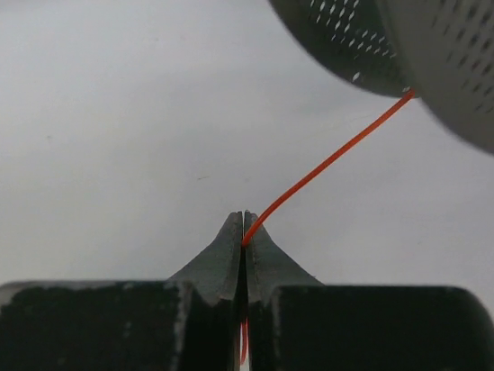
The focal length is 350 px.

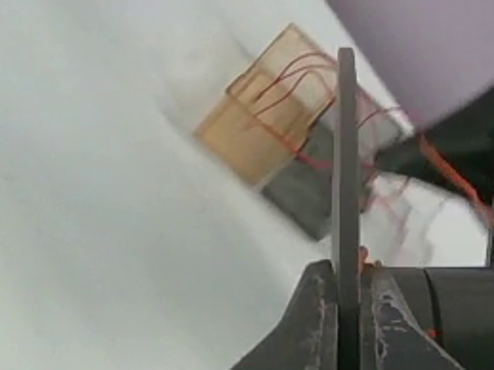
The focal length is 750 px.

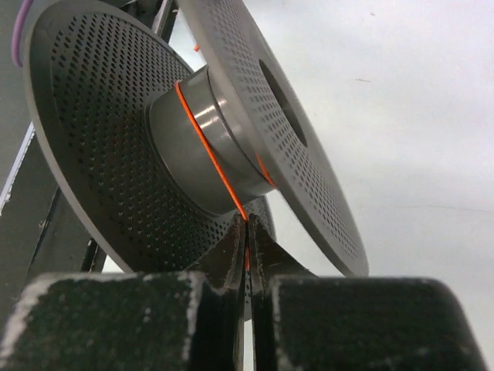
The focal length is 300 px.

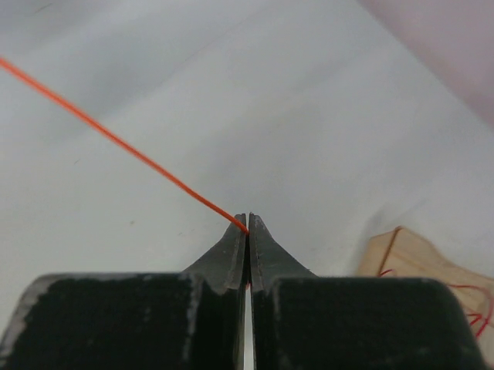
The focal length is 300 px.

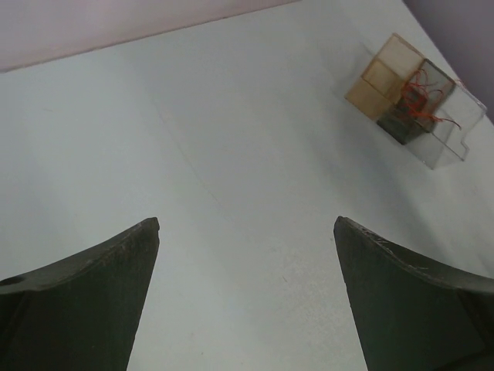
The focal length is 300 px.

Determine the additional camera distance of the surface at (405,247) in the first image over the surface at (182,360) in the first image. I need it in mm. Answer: Just about 354 mm.
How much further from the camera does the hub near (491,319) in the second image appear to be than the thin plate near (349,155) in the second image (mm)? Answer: That's about 43 mm.
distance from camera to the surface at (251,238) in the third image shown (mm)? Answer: About 111 mm.
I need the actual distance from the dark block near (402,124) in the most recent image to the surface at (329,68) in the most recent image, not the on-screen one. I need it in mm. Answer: That's roughly 179 mm.
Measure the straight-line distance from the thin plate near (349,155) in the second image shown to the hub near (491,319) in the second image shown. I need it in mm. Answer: Roughly 73 mm.
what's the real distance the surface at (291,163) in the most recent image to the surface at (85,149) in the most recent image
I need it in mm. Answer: Approximately 321 mm.
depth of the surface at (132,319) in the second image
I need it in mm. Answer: 553 mm from the camera.
